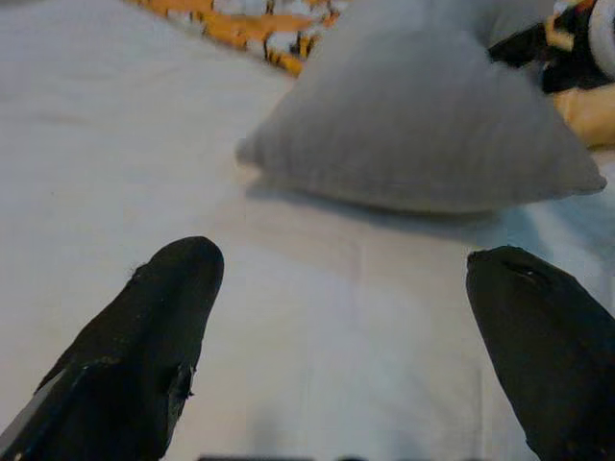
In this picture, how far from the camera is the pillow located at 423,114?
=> Roughly 27.6 centimetres from the viewpoint.
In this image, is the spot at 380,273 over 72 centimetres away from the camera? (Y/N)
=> N
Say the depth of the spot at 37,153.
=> It's 45.7 centimetres away.
